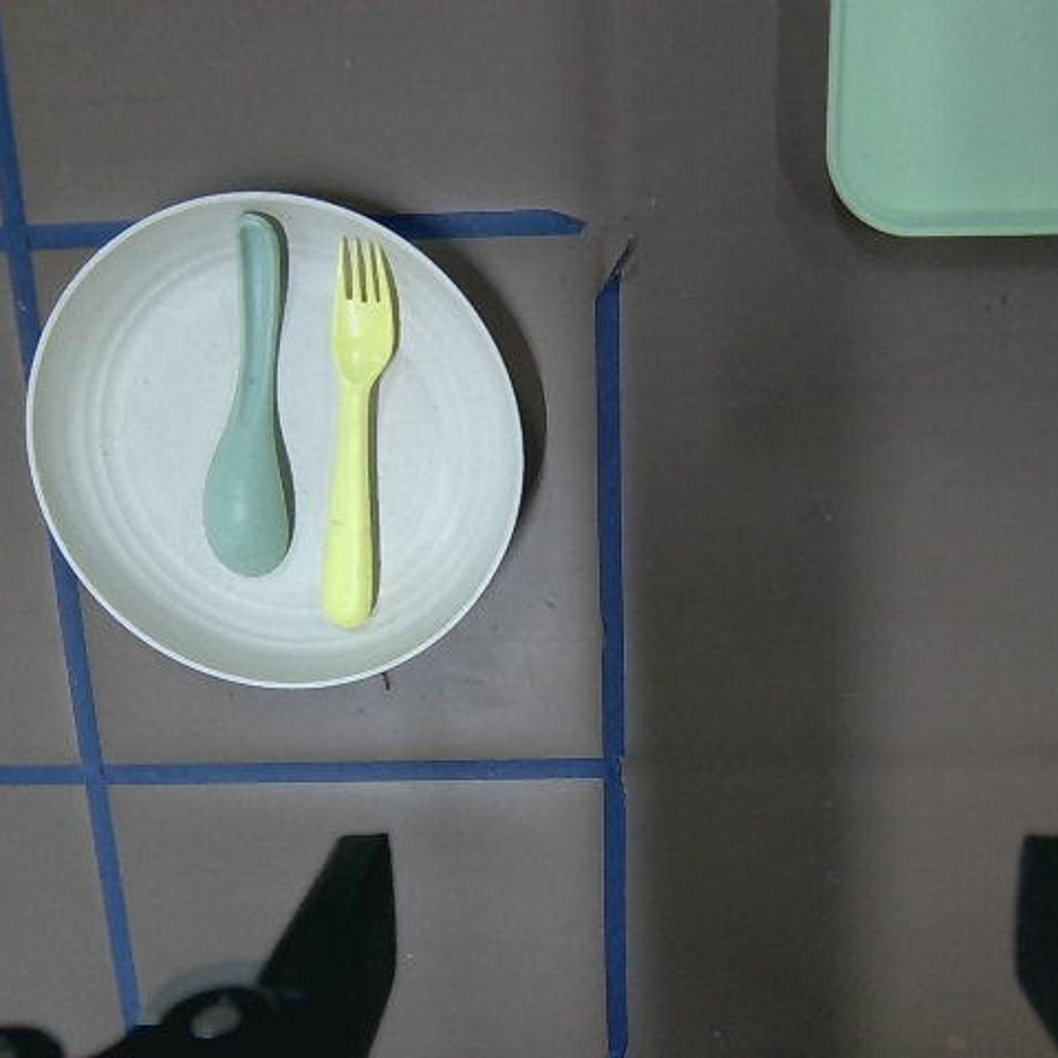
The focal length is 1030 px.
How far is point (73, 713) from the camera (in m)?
0.473
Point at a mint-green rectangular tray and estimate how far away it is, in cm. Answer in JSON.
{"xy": [1056, 113], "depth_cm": 40.3}
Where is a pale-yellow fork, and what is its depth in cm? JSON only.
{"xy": [355, 430], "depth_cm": 42.8}
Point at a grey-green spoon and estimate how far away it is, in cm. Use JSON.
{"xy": [252, 441], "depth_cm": 43.1}
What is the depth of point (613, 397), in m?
0.435
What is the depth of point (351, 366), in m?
0.422
